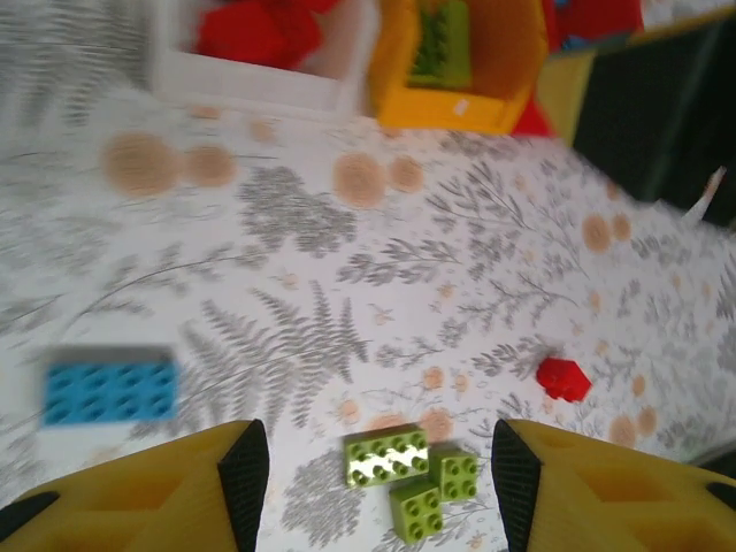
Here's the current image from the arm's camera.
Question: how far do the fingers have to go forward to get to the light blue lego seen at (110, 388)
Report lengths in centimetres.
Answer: 11.9 cm

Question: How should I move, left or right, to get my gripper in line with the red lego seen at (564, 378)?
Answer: right

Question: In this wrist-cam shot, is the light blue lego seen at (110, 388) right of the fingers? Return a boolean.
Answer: false

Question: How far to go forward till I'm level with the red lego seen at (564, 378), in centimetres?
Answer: 22.8 cm

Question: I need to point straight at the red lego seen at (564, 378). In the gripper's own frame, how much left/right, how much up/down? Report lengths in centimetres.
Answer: right: 15.7 cm and down: 16.7 cm

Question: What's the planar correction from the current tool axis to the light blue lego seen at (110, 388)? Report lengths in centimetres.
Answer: left: 14.3 cm and down: 8.7 cm

